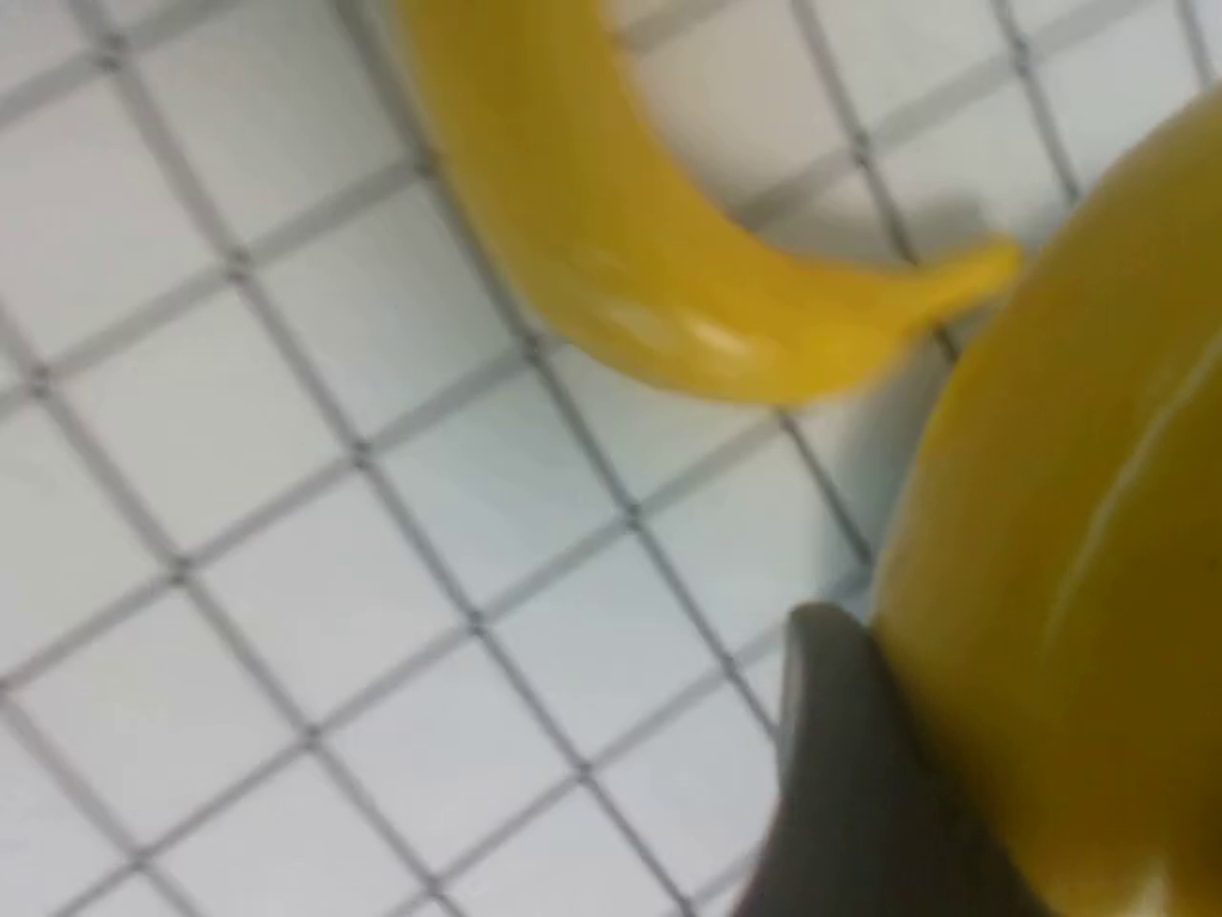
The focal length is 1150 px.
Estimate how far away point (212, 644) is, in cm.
23.8
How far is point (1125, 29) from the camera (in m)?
0.269
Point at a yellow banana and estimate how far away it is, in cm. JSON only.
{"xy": [583, 209], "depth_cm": 21.0}
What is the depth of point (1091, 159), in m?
0.273
